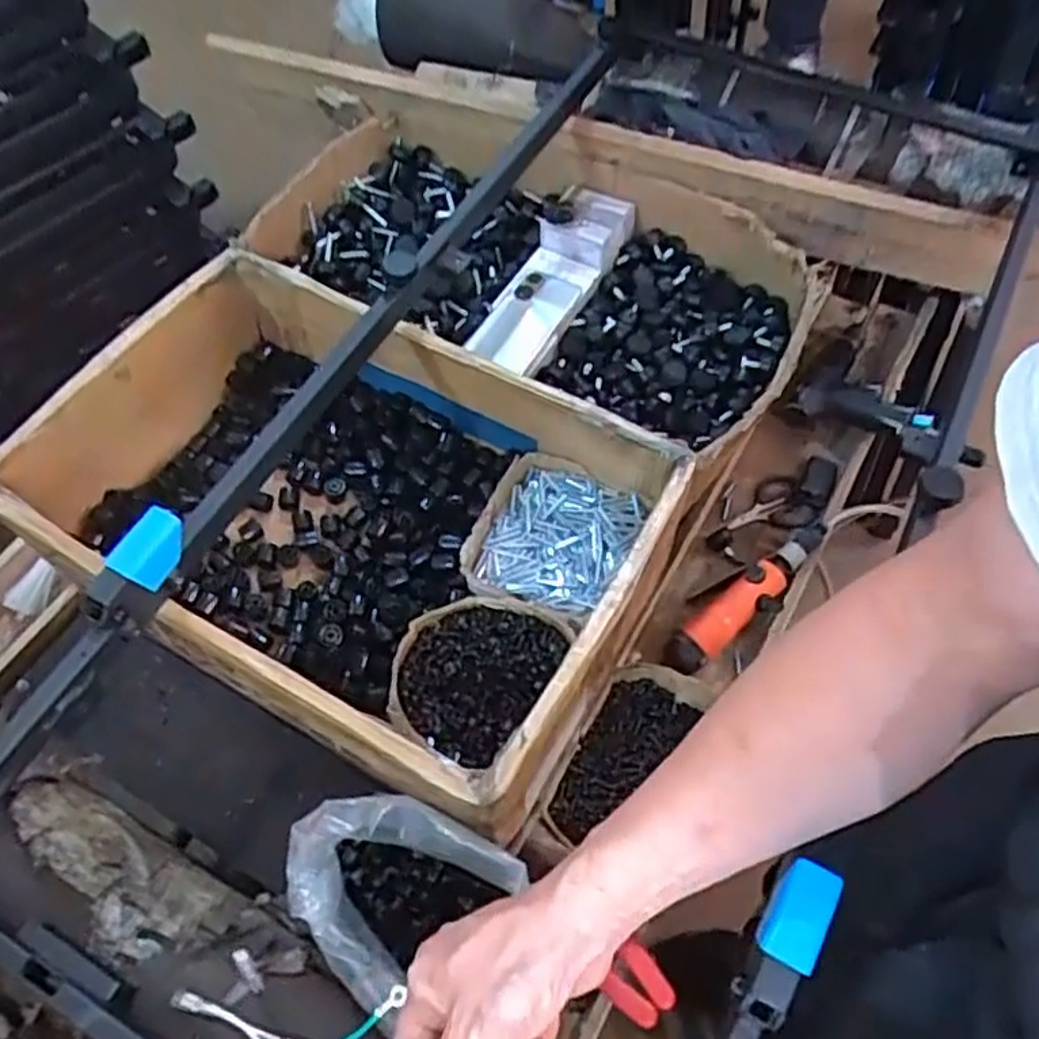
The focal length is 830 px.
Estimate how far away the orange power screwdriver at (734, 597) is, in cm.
84.6
